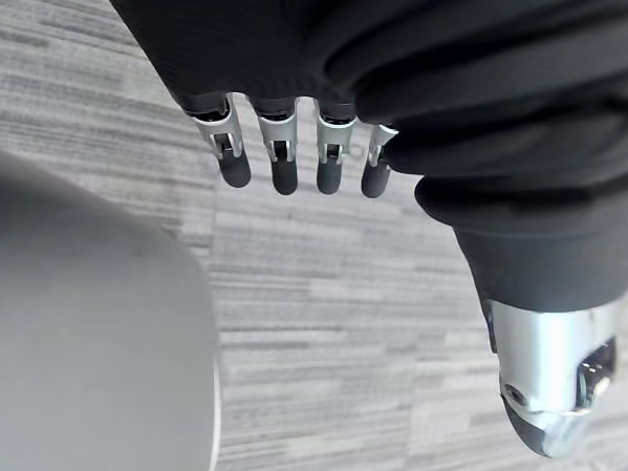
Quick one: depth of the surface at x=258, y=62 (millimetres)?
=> Around 77 millimeters
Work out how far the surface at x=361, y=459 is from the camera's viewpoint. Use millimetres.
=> Around 633 millimeters
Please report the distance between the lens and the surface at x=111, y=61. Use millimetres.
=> Around 460 millimeters
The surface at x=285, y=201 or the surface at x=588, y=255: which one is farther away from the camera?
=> The surface at x=285, y=201
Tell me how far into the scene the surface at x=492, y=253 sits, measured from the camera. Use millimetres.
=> Around 83 millimeters
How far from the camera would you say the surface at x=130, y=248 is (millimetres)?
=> Around 207 millimeters
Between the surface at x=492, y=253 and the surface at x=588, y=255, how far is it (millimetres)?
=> Around 20 millimeters
